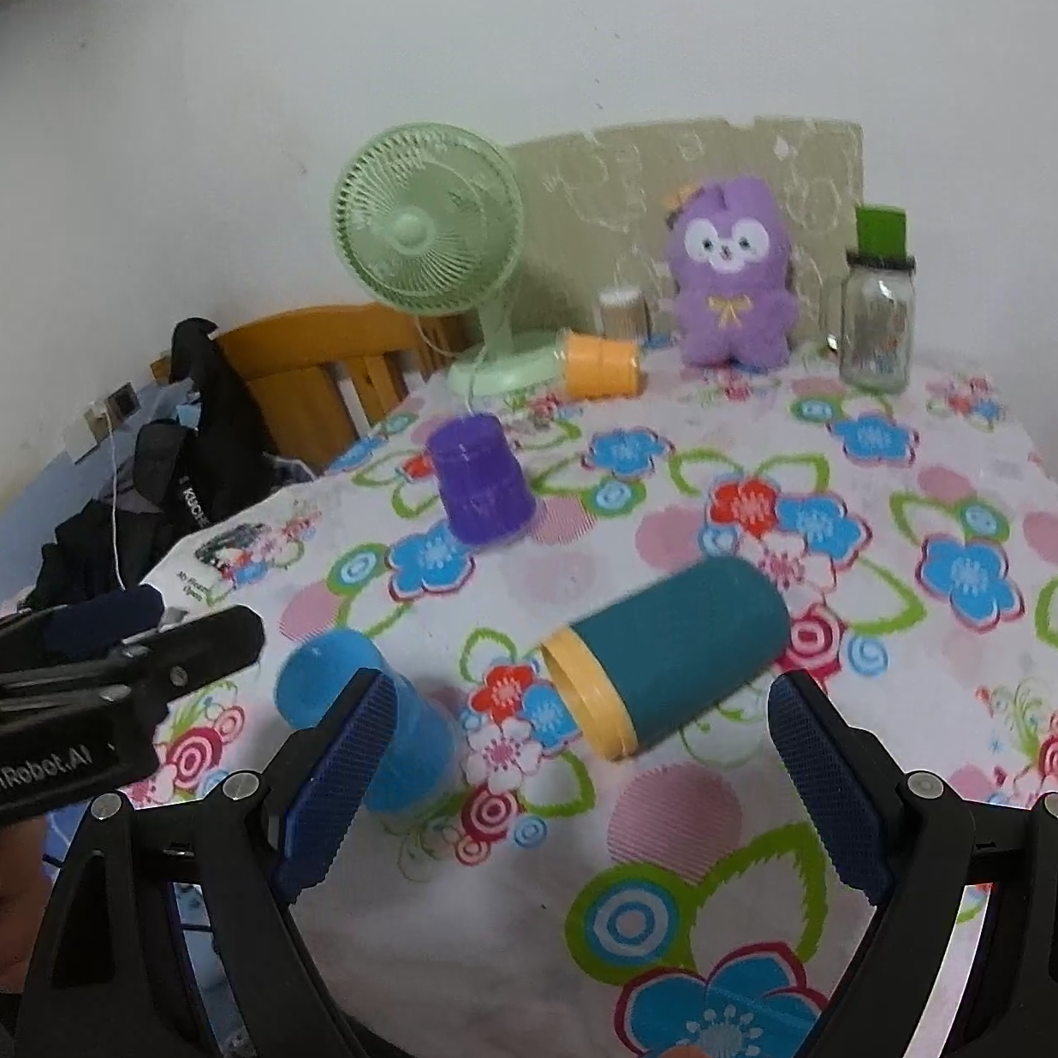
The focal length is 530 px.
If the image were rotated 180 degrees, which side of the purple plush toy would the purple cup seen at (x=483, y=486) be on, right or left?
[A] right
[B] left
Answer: A
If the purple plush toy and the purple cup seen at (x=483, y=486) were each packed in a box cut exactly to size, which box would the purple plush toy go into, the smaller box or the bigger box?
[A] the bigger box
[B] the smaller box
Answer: A
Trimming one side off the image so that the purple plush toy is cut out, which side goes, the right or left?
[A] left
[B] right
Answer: B
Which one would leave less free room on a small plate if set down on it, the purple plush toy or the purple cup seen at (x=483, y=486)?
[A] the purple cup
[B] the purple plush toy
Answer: B
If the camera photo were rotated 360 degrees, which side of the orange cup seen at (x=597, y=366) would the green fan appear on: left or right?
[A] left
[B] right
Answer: A
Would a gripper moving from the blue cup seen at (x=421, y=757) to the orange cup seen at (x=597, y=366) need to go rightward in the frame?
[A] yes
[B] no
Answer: A
